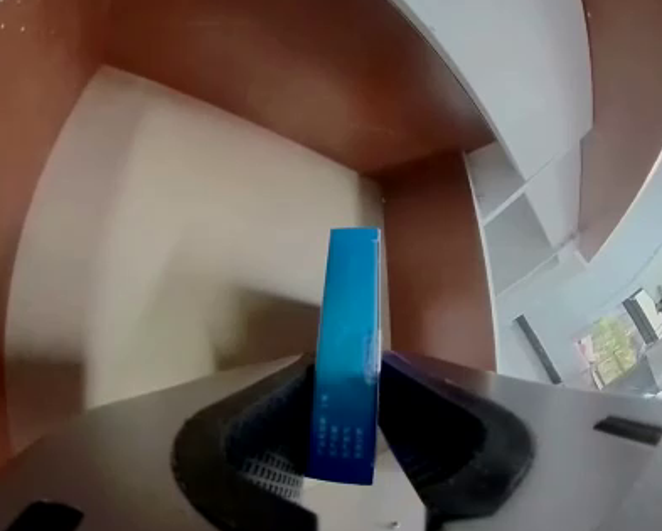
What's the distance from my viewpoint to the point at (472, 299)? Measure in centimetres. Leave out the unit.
17.3

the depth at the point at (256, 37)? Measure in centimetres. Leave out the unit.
10.2

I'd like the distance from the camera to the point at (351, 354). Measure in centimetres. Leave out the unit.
9.2

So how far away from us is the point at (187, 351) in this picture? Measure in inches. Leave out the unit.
4.8

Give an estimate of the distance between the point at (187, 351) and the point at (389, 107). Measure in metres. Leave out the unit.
0.194

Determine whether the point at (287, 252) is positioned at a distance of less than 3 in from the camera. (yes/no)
no

